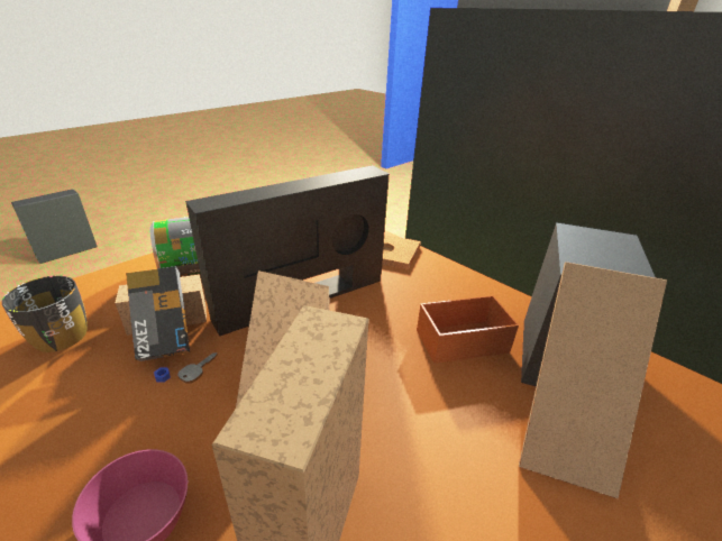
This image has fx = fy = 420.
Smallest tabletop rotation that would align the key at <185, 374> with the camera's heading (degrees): 30 degrees
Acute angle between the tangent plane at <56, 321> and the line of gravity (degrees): 3 degrees
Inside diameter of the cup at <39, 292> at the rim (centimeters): 6.1 centimetres
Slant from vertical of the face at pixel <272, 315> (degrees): 30 degrees
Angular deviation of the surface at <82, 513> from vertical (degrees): 17 degrees
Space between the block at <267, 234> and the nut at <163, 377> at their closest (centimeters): 6.5 centimetres
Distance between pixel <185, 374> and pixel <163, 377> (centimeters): 2.0 centimetres
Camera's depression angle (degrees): 32 degrees
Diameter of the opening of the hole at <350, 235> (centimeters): 5.1 centimetres
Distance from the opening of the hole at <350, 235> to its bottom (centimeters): 1.0 centimetres
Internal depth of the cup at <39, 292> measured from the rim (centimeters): 5.4 centimetres
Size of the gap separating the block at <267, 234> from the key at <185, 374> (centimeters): 2.9 centimetres
